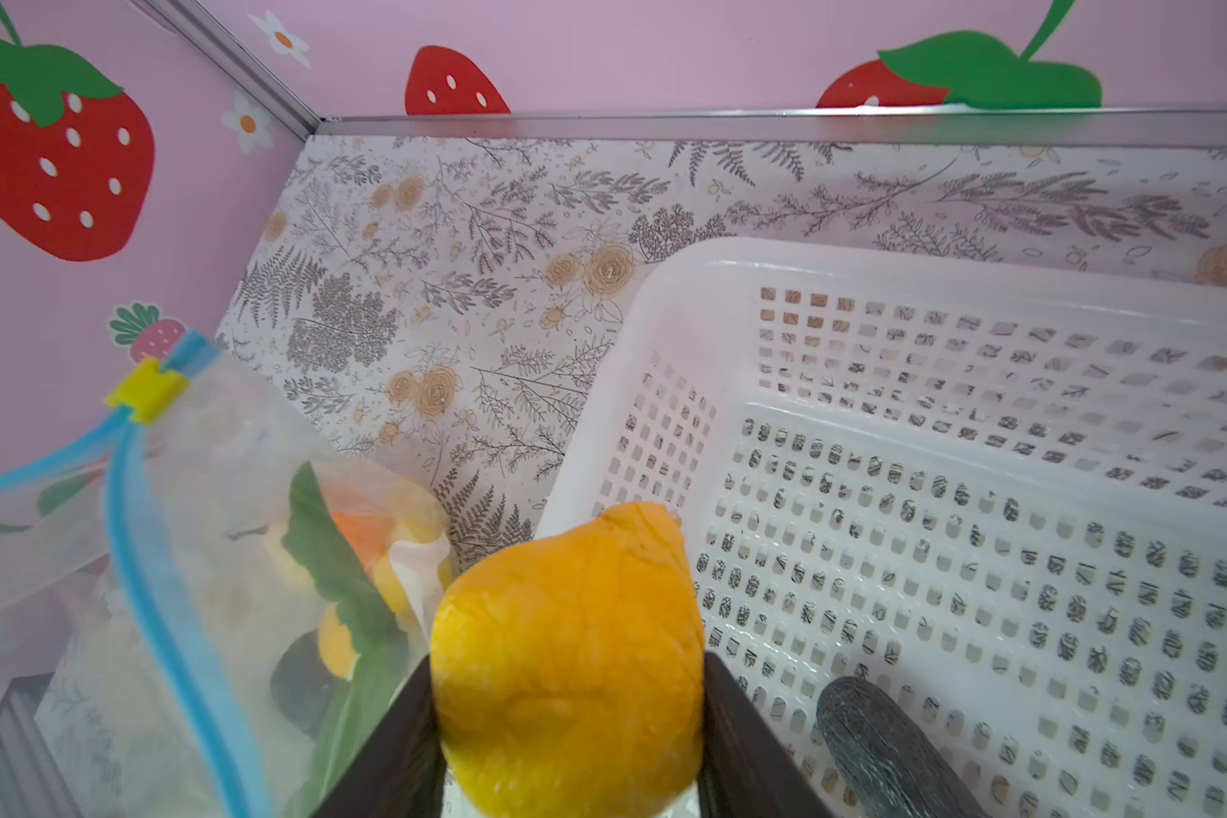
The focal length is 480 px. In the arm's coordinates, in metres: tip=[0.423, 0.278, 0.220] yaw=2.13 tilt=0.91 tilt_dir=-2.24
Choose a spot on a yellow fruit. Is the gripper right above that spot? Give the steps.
Yellow fruit: at (568, 675)
Going straight down, the gripper lands at: (569, 683)
Error right in the image ≈ 0.008 m
Error up in the image ≈ 0.003 m
Image right, in the arm's axes = (cos(yaw), sin(yaw)) = (cos(2.13), sin(2.13)) = (-0.531, 0.848)
Image up, in the arm's axes = (-sin(yaw), cos(yaw)) = (-0.848, -0.531)
Move = error right * image right + error up * image up = 0.008 * (-0.531, 0.848) + 0.003 * (-0.848, -0.531) = (-0.007, 0.005) m
Target = tip + move = (0.423, 0.278) + (-0.007, 0.005) = (0.416, 0.283) m
Distance to move = sqrt((-0.007)^2 + 0.005^2) = 0.009 m
Lined up (within 0.02 m)? 0.009 < 0.02, so yes
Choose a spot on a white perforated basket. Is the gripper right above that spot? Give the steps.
White perforated basket: at (857, 263)
Going straight down, the gripper lands at: (569, 683)
Error right in the image ≈ 0.086 m
Error up in the image ≈ 0.131 m
Image right, in the arm's axes = (cos(yaw), sin(yaw)) = (cos(2.13), sin(2.13)) = (-0.531, 0.848)
Image up, in the arm's axes = (-sin(yaw), cos(yaw)) = (-0.848, -0.531)
Move = error right * image right + error up * image up = 0.086 * (-0.531, 0.848) + 0.131 * (-0.848, -0.531) = (-0.157, 0.003) m
Target = tip + move = (0.423, 0.278) + (-0.157, 0.003) = (0.266, 0.281) m
Distance to move = sqrt((-0.157)^2 + 0.003^2) = 0.157 m
Lined up (within 0.02 m)? 0.157 >= 0.02, so no
